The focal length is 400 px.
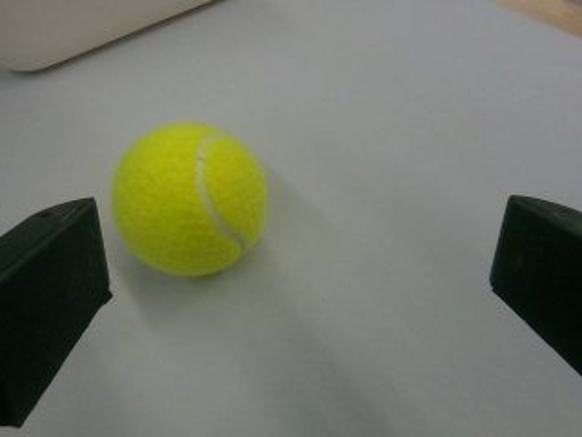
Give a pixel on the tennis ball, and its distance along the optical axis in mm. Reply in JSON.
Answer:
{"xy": [190, 199], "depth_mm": 144}

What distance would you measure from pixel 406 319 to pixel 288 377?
5.9 cm

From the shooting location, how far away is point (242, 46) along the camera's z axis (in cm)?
31.0

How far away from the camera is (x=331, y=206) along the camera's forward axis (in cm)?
21.6

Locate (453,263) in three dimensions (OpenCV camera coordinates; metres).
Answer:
(0.079, 0.022, 0.196)

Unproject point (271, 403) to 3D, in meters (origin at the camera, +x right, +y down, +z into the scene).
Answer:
(-0.008, 0.073, 0.157)

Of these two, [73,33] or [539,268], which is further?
[73,33]

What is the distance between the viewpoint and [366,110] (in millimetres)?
265

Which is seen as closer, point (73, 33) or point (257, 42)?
point (73, 33)

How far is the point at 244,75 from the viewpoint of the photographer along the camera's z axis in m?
0.287

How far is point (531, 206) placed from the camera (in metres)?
0.081

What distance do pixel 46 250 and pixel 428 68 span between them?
0.292 metres

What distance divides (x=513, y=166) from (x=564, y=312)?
18.5 centimetres

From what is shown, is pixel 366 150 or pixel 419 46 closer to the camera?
pixel 366 150

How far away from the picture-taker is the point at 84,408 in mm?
153

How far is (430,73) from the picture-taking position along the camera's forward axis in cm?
29.0

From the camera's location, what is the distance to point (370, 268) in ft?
0.636

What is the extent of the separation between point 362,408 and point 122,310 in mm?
113
